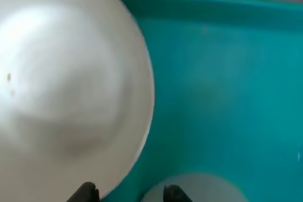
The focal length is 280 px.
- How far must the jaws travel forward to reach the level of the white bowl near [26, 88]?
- Close to 8.7 centimetres.
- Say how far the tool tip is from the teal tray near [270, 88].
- Close to 11.8 centimetres.
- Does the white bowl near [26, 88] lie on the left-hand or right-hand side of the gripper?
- That's left.
